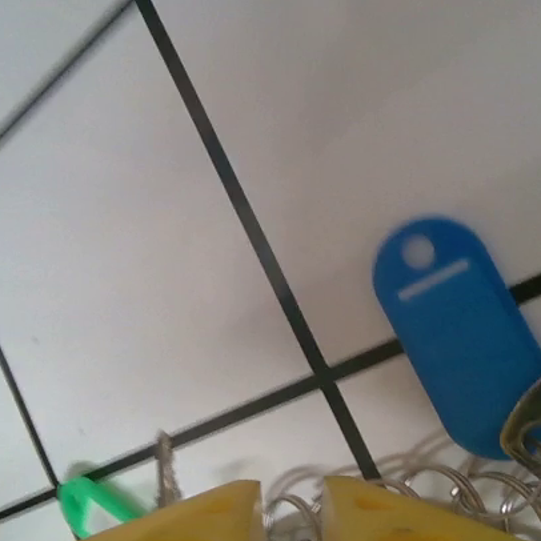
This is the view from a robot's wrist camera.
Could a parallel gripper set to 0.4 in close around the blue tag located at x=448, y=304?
nope

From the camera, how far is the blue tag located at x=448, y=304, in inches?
It's roughly 3.9 in from the lens.

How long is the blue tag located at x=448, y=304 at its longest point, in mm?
Around 40 mm, longest side.

